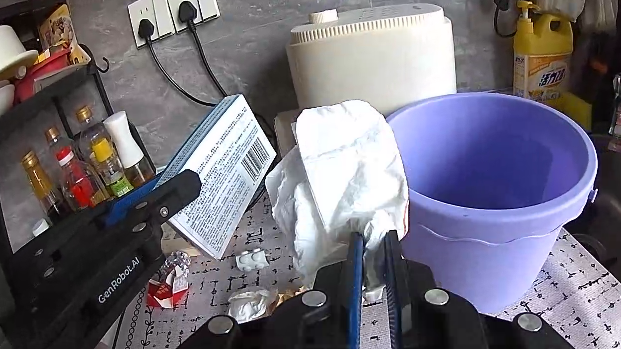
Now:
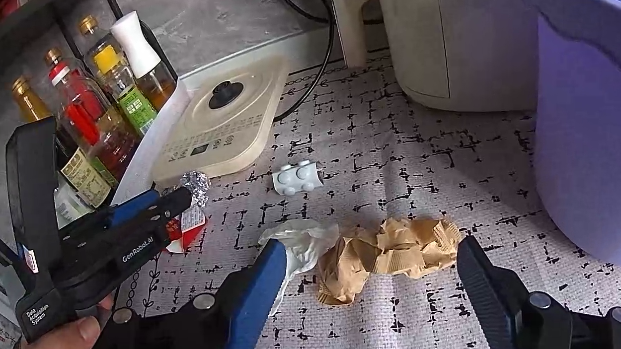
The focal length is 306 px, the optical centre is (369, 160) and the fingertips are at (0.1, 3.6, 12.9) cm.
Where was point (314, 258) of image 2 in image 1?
[264, 307]
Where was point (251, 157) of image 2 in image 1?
[219, 243]
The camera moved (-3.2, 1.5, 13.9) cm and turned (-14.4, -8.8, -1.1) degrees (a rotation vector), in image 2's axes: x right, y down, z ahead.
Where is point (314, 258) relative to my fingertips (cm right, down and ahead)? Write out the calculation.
Same point in image 1: (264, 307)
Lens distortion: too large to triangulate
Depth ~ 18.3 cm
Right of the camera ~ -3.5 cm
Down from the camera ~ 6.1 cm
Offset = (right, down, depth) - fingertips = (-3.5, 6.1, 18.3) - (0.1, 3.6, 12.9) = (-3.6, 2.5, 5.4) cm
Between the fingers? no
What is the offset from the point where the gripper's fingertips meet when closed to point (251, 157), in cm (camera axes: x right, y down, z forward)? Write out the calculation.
Same point in image 1: (219, 243)
Lens distortion: too large to triangulate
Depth ~ 29.3 cm
Right of the camera ~ -12.0 cm
Down from the camera ~ -0.4 cm
Offset = (right, down, depth) - fingertips = (-12.0, -0.4, 29.3) - (0.1, 3.6, 12.9) = (-12.1, -4.0, 16.4) cm
Between the fingers? no
